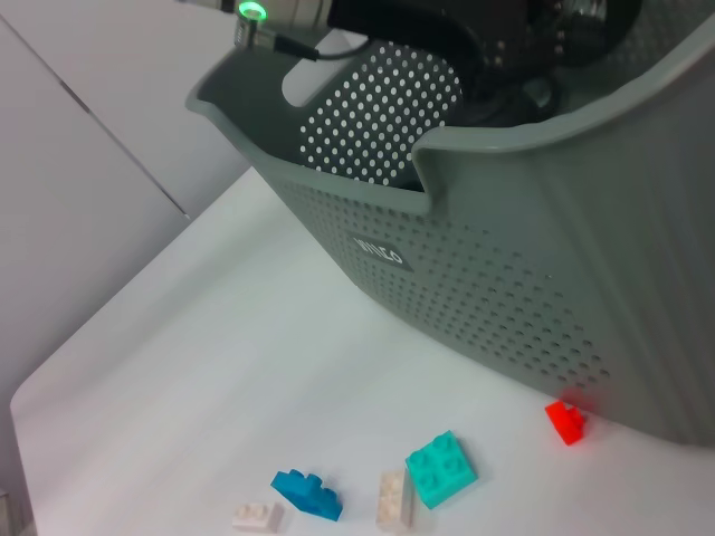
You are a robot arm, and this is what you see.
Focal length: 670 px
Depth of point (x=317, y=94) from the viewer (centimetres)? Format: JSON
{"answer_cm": 51}
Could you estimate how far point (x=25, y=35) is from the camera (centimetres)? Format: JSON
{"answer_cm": 74}
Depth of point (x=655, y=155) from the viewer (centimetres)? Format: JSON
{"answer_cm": 19}
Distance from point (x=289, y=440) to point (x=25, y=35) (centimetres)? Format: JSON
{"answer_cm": 56}
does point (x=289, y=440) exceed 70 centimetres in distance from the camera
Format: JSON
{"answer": false}
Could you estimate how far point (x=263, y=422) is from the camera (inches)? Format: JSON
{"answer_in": 20}
